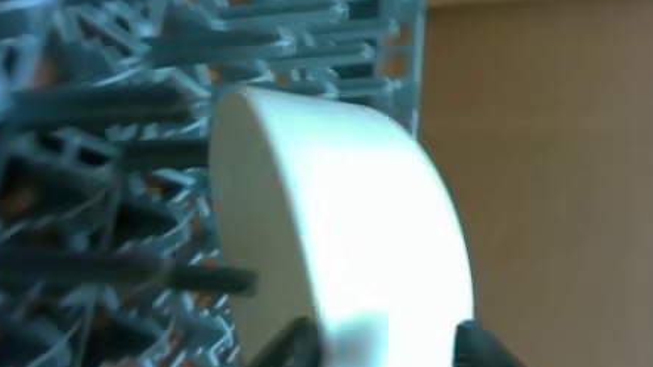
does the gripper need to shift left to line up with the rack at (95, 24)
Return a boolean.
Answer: true
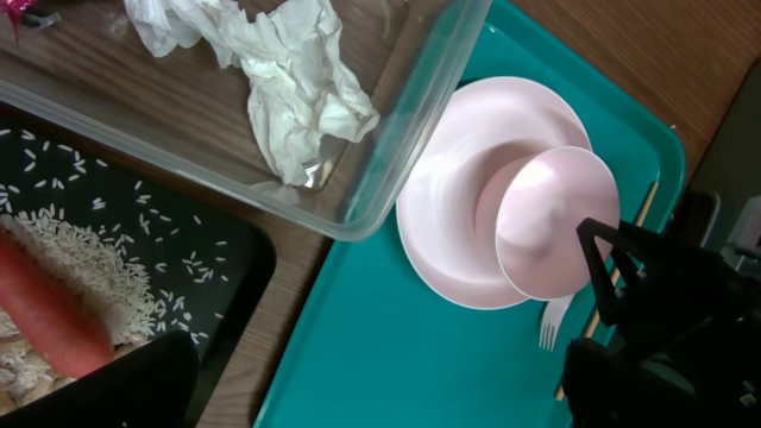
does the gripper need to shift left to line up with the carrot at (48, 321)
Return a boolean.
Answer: true
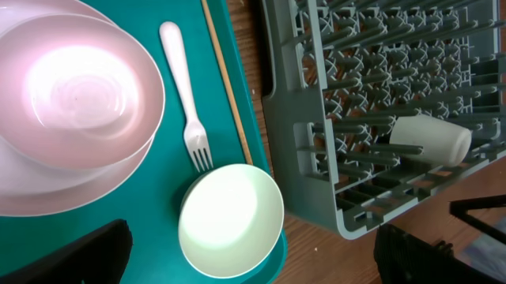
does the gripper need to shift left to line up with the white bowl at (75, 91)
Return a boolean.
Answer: true
